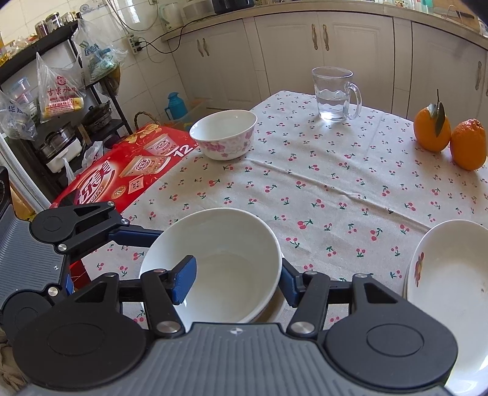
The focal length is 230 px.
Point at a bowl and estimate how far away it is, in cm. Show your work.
Location: (221, 145)
Edge pixels: (197, 142), (253, 128)
Apparent size = √((253 - 197)² + (142 - 128)²) = 58 px
Physical size ≈ 8.7 cm
Distance = focal length × physical size / apparent size = 230 × 8.7 / 58 = 34.5 cm
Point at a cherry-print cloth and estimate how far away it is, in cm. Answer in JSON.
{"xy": [349, 196], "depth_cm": 26.6}
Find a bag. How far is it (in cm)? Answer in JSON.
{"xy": [61, 88], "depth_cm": 76.8}
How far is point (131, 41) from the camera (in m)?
1.17
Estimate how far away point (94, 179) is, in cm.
51.7
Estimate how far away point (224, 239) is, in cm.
17.4
